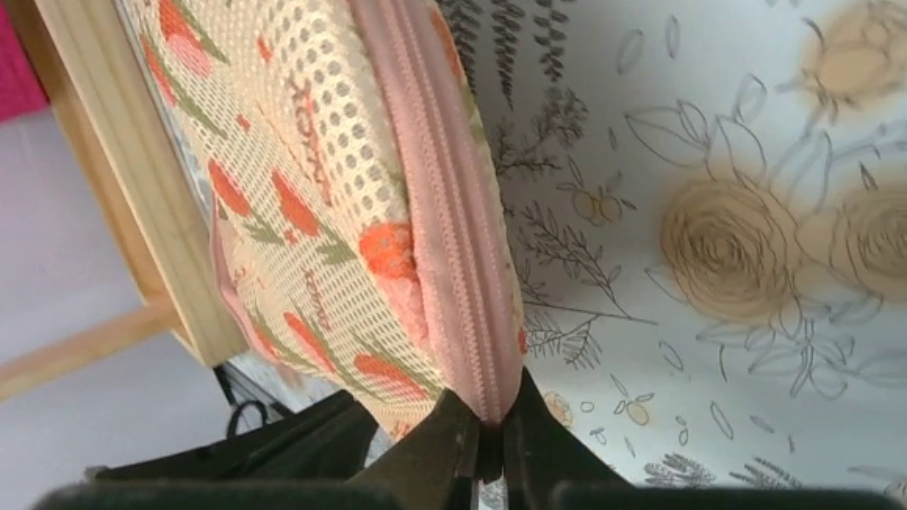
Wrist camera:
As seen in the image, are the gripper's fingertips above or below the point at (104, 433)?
In the image, the gripper's fingertips are above the point at (104, 433).
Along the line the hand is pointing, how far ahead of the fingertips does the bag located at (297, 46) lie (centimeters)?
Close to 2.8 cm.
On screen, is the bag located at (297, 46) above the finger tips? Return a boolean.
True.
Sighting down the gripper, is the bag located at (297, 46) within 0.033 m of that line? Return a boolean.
false
